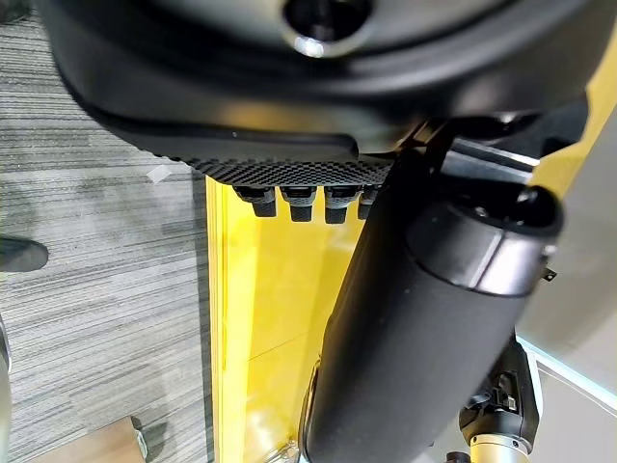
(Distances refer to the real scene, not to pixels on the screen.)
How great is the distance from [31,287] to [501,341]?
0.774 meters

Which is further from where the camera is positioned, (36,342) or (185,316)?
(185,316)

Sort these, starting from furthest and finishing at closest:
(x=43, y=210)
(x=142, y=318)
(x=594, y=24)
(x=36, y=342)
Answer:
(x=142, y=318)
(x=36, y=342)
(x=43, y=210)
(x=594, y=24)

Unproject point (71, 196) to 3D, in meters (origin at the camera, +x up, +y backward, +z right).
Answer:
(0.084, -0.539, -0.459)

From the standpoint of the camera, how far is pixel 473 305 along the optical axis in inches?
2.58

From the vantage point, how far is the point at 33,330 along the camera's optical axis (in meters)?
0.589

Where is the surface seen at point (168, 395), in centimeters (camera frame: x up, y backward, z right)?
(-46.2, -88.0, -46.0)

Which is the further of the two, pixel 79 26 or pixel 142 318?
pixel 142 318

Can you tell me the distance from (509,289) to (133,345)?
884 mm

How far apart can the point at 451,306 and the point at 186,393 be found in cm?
107.0

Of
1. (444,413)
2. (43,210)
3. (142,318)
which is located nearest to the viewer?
(444,413)

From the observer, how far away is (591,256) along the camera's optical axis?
553 mm

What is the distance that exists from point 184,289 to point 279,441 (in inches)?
28.73

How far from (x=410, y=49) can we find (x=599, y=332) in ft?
2.503

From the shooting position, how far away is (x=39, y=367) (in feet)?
2.043

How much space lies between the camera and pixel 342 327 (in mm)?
88

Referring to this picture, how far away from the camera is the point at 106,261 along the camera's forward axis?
2.035ft

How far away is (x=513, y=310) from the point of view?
0.221 feet

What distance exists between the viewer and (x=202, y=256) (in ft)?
2.462

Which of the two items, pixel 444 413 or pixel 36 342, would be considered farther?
pixel 36 342

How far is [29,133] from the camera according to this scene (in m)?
0.470

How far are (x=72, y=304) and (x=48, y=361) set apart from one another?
5.77 inches

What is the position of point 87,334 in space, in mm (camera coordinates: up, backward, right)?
(-207, -659, -527)
